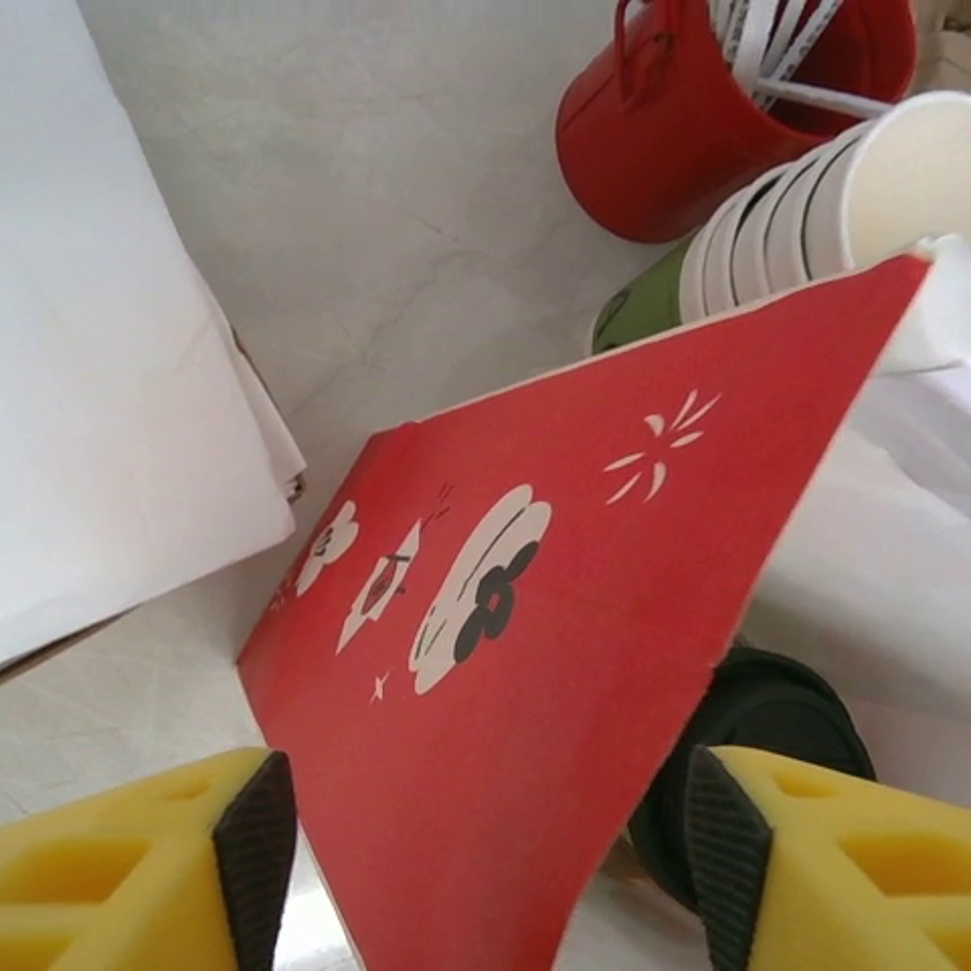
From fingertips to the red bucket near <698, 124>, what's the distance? 0.269 m
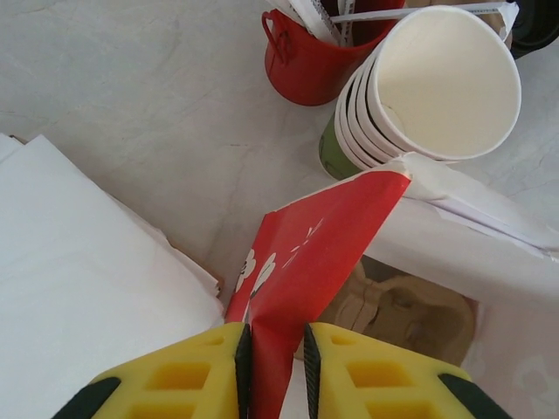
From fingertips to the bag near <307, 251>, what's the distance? 0.025 m
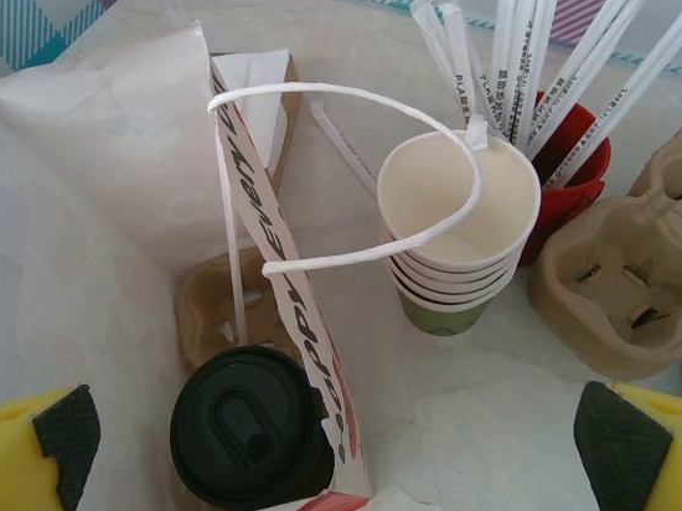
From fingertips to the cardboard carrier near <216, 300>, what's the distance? 0.346 m
